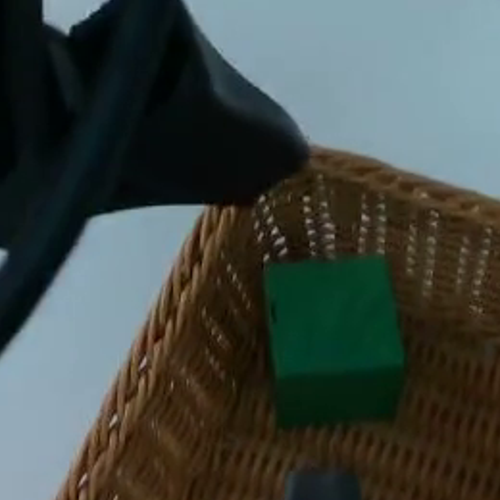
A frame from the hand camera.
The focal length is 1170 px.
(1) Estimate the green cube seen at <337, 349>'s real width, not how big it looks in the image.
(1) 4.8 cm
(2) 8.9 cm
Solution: 1
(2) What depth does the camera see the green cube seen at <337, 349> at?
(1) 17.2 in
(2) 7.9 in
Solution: 1
